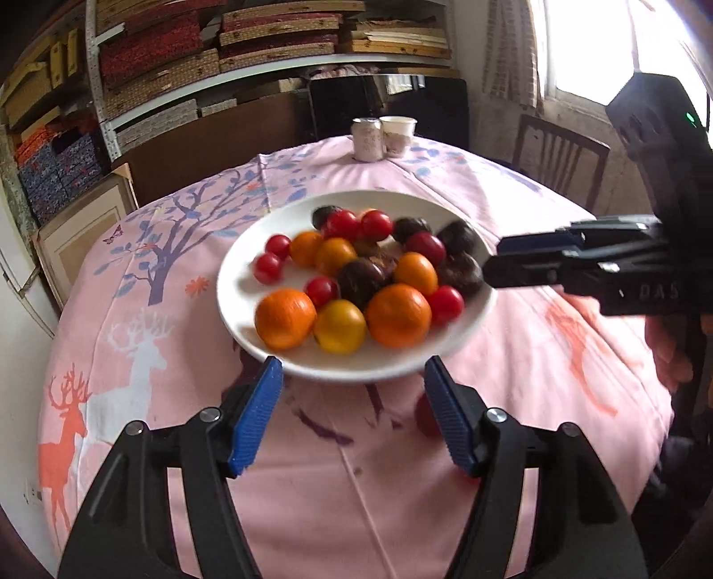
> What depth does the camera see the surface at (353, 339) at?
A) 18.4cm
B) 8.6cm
A)
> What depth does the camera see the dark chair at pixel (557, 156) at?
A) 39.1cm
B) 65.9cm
B)
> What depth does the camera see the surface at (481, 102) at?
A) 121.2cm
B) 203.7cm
A)
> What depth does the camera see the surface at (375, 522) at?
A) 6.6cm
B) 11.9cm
B)
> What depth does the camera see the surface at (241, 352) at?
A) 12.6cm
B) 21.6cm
B)
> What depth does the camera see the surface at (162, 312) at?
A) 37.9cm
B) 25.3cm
B)
